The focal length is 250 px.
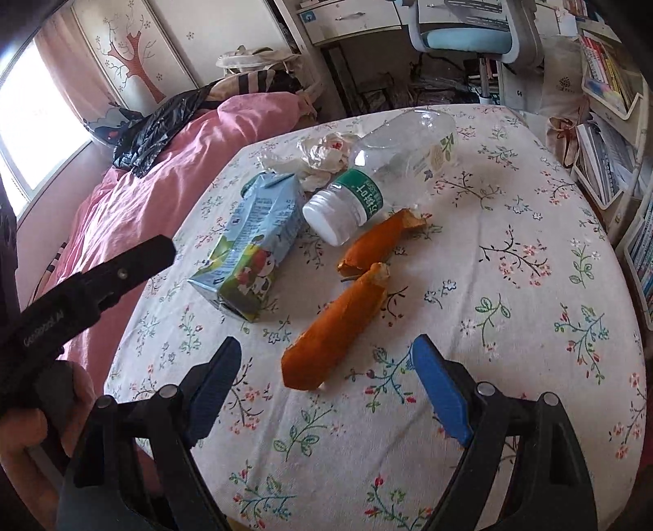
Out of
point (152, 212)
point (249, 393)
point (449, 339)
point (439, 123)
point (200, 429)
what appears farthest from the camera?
point (152, 212)

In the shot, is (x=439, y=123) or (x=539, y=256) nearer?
(x=539, y=256)

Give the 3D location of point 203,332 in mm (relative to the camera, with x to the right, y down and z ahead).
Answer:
(-105, 49, 194)

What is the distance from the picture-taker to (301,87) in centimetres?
82.9

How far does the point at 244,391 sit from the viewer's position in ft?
0.493

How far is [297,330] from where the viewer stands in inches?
6.54

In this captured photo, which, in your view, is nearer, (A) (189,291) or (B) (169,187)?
(A) (189,291)

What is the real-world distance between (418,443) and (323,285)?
123 millimetres

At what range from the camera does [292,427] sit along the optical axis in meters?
0.126

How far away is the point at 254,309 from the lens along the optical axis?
0.179 metres

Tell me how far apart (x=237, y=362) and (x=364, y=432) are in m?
0.074

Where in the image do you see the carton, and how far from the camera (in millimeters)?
(253,245), 177 millimeters

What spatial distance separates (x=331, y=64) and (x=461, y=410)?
1.426 meters

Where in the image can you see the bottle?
(380, 180)

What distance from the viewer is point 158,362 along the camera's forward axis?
0.623ft

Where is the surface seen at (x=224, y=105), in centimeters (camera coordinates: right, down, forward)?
(-29.1, -48.8, 55.9)

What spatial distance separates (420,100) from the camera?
3.483 ft

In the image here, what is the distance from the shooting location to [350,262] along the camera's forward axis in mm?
164

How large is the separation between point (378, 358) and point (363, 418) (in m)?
0.035
